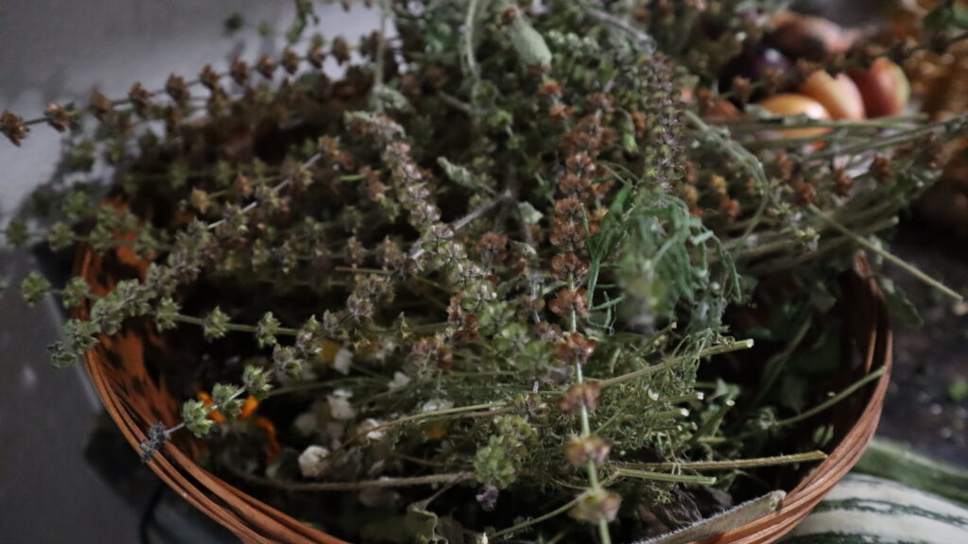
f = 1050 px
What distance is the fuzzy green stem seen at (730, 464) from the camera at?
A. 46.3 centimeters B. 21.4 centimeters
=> A
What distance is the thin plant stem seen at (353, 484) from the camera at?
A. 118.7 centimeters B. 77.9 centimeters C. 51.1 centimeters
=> C
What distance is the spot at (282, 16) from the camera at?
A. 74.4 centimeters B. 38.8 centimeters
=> A
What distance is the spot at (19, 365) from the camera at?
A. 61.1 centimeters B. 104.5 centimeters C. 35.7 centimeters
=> A
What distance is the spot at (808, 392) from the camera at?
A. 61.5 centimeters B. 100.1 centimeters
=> A
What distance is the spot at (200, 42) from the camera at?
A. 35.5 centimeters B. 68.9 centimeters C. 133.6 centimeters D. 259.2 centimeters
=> B
